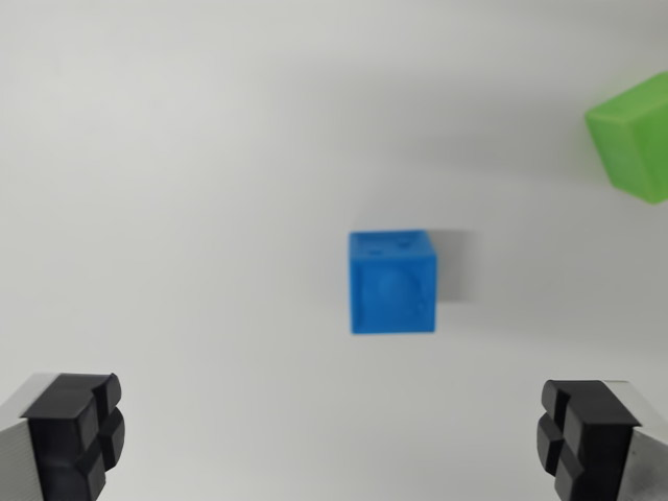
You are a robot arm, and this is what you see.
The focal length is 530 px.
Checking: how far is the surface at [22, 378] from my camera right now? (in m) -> About 0.411 metres.
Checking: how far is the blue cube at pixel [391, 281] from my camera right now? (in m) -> About 0.328 metres.
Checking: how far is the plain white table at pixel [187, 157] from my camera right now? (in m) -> About 0.356 metres.
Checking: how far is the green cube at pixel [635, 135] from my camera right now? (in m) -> About 0.296 metres.
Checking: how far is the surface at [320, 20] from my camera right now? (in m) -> About 0.329 metres.
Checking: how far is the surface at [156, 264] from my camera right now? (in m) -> About 0.381 metres.
